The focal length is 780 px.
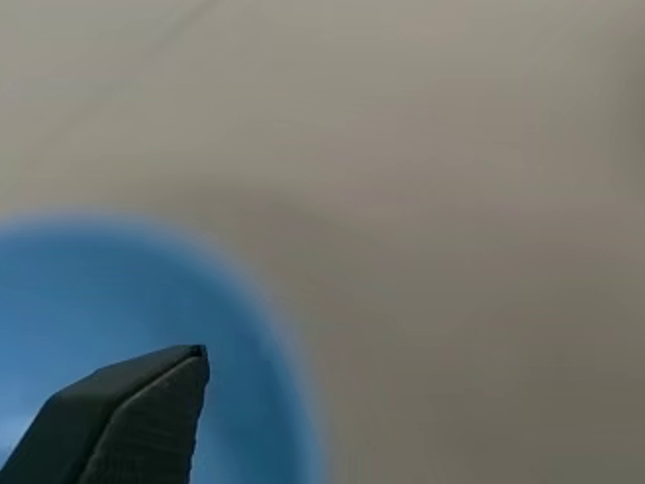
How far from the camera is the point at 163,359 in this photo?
0.095 metres

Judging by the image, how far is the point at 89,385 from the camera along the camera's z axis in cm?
8.2

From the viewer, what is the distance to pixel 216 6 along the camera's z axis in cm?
31.0

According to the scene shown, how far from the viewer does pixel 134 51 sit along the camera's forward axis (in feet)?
1.017

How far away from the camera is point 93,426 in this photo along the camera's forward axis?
0.072 metres

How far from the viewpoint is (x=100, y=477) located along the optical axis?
0.225ft

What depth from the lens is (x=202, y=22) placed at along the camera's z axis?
1.007ft
